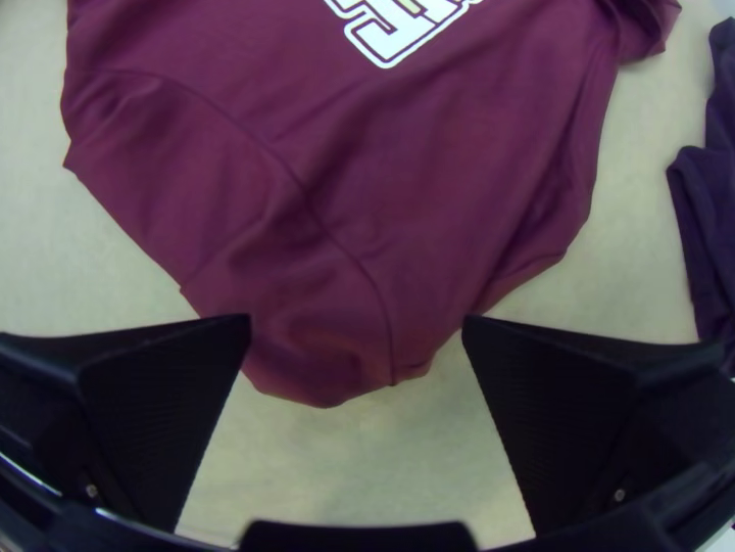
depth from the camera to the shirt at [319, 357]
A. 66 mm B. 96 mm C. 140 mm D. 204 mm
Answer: C. 140 mm
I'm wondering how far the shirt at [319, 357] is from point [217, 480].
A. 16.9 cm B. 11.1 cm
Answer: B. 11.1 cm
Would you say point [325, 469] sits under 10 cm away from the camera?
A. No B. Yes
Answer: A. No
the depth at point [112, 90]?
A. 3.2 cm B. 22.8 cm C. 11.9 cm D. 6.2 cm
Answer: C. 11.9 cm
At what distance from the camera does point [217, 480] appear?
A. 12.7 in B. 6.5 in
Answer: B. 6.5 in
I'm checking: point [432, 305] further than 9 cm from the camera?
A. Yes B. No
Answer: A. Yes
